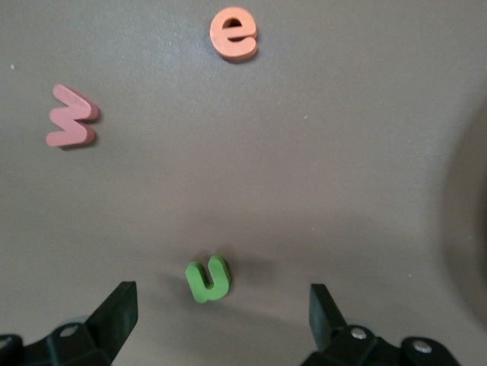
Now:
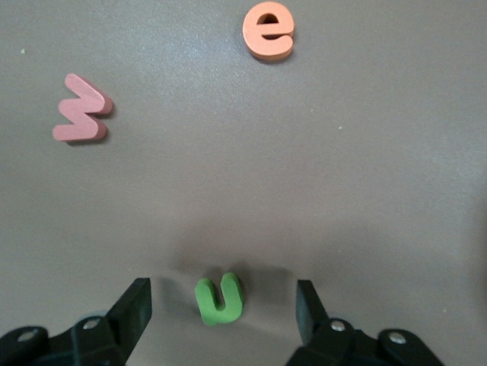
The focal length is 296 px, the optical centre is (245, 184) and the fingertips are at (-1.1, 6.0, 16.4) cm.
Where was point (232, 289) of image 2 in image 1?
[219, 269]
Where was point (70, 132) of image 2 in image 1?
[62, 138]
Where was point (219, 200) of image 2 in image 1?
[202, 191]
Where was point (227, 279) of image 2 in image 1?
[214, 261]
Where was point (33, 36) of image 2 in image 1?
[20, 52]
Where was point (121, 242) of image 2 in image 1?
[116, 234]
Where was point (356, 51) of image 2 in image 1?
[315, 46]
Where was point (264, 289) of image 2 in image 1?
[248, 268]
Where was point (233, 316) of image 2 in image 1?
[221, 293]
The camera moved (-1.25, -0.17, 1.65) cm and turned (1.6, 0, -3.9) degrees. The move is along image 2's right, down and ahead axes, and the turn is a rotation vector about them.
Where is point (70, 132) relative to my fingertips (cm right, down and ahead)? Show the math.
Same point in image 1: (62, 138)
Lens distortion: small
With the camera's turn undone = (62, 138) rotated by (-1.6, 0, 3.9) degrees = (66, 134)
Shift in x = 66 - 70 = -4 px, too small to triangulate
Depth: about 15.6 cm
Right of the camera = (x - centre x) * depth / focal length = (70 - 245) * 15.6 / 296 = -9.2 cm
Down from the camera = (y - centre y) * depth / focal length = (132 - 184) * 15.6 / 296 = -2.7 cm
From the fingertips = (right, down, depth) - fingertips = (-9.2, -2.7, 15.6) - (-1.1, 6.0, 16.4) = (-8.1, -8.7, -0.8) cm
Would the fingertips close on that exact spot? no
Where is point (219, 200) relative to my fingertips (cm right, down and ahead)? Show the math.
Same point in image 1: (202, 191)
Lens distortion: small
With the camera's turn undone = (202, 191) rotated by (-1.6, 0, 3.9) degrees = (201, 196)
Shift in x = 201 - 219 = -18 px
Pixels from centre = 201 - 245 = -44 px
Depth = (focal length * move right - pixels from centre * move ahead) / shift = (296 * (-1.25) - (-44) * 1.65) / (-18) = (-370 - (-72.6)) / (-18) = -297.4 / (-18) = 16.5 cm
Right of the camera = (x - centre x) * depth / focal length = (219 - 245) * 16.5 / 296 = -1.4 cm
Down from the camera = (y - centre y) * depth / focal length = (200 - 184) * 16.5 / 296 = 0.9 cm
From the fingertips = (right, down, depth) - fingertips = (-1.4, 0.9, 16.5) - (-1.1, 6.0, 16.4) = (-0.3, -5.1, 0.1) cm
Would the fingertips close on that exact spot? no
